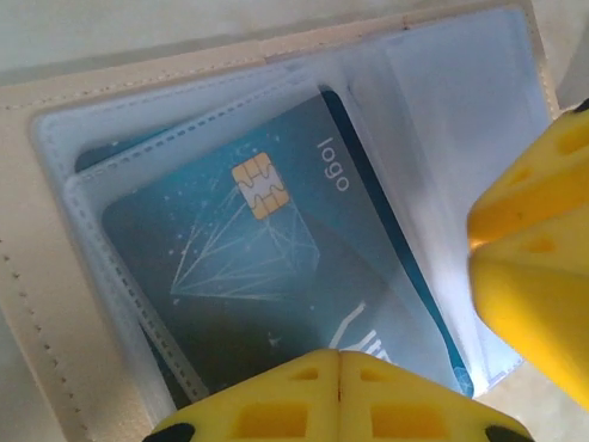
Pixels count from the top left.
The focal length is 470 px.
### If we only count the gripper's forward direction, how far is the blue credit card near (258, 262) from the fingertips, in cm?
1.0

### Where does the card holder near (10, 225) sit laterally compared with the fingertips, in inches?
left by 2.1

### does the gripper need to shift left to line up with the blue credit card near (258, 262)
Yes

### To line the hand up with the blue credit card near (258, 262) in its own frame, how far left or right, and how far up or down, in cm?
left by 1.6 and up by 2.0

